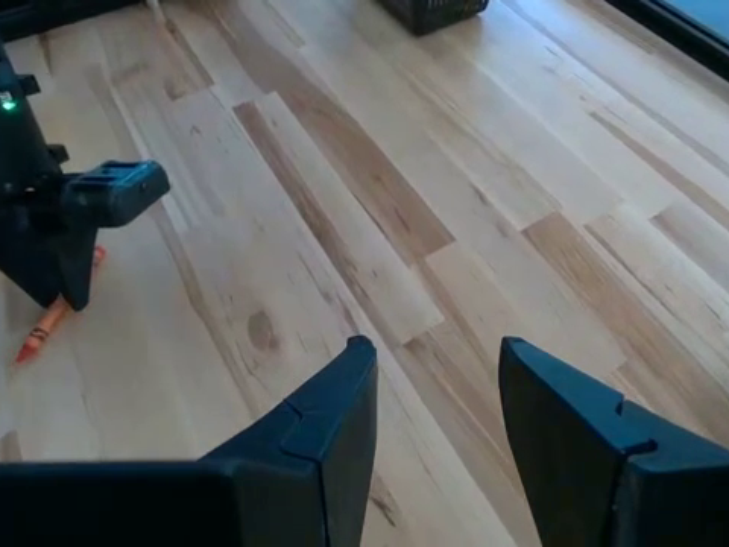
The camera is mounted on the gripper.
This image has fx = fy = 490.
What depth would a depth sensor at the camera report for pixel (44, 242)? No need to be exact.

Roughly 0.31 m.

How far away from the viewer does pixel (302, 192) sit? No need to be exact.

Approximately 0.40 m.

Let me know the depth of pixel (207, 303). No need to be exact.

Approximately 0.35 m.

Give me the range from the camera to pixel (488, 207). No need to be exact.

Looks like 0.38 m.

